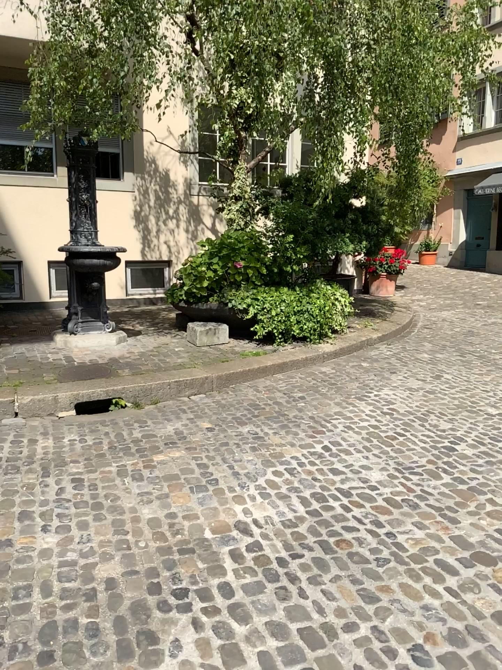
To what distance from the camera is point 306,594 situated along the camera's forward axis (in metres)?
2.13

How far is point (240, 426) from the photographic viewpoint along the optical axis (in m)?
3.91

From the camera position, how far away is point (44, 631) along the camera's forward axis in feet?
6.22

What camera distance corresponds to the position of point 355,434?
3.78 metres

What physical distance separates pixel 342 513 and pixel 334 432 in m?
1.13

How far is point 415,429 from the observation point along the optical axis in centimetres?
391

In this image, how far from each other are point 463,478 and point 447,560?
2.82 ft

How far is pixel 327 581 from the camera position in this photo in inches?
86.9

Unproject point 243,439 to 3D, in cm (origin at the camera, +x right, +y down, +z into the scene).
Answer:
(-6, 70, 365)

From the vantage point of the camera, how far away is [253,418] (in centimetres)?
409

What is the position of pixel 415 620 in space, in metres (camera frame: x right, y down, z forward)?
(0.59, 1.03, 2.00)

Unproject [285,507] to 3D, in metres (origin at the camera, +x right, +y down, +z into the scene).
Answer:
(0.16, 0.87, 2.77)

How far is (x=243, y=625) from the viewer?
196cm

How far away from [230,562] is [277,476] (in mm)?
847

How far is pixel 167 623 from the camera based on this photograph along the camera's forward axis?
1957 mm
